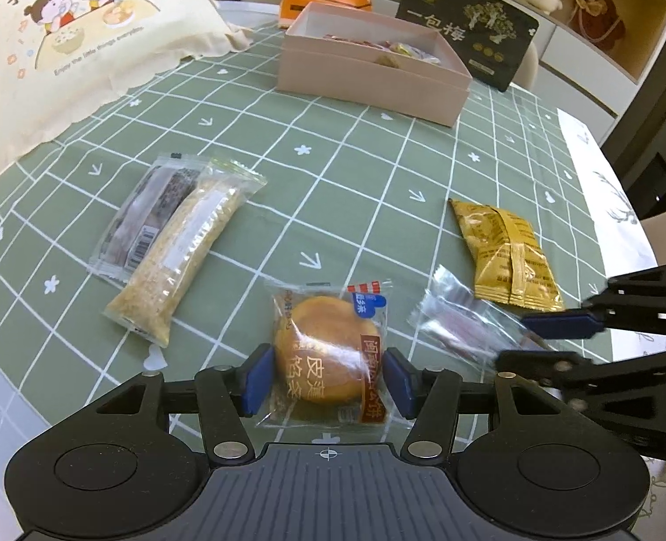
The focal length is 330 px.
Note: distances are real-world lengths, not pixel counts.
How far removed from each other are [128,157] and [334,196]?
0.17 m

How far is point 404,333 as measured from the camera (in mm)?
182

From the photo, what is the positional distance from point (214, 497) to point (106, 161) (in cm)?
27.2

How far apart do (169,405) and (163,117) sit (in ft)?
0.91

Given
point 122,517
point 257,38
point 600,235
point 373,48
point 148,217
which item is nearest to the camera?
point 122,517

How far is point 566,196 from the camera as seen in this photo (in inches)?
12.30

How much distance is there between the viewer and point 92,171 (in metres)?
0.21

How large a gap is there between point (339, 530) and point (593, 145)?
2.218ft

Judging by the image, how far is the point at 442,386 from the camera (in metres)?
0.09

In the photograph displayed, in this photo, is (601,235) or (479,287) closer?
(479,287)

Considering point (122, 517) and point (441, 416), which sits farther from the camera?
point (441, 416)

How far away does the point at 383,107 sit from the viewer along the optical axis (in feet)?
1.03

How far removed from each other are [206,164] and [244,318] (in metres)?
0.12

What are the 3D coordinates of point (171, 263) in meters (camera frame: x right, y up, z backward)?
(-0.085, 0.004, -0.158)

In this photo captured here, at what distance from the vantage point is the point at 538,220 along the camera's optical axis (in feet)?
0.88

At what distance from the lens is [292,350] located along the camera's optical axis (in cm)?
13.5

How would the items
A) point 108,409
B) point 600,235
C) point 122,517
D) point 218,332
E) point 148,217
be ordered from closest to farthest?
point 122,517 < point 108,409 < point 218,332 < point 148,217 < point 600,235

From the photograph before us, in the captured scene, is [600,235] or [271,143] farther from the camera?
[600,235]

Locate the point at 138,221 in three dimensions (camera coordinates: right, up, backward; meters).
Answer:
(-0.127, 0.033, -0.188)

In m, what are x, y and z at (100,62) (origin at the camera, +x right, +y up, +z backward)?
(-0.254, 0.231, -0.239)

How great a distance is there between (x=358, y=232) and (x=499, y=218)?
0.11 m

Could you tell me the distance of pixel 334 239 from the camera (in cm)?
20.9

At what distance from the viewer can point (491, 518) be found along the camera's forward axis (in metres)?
0.04
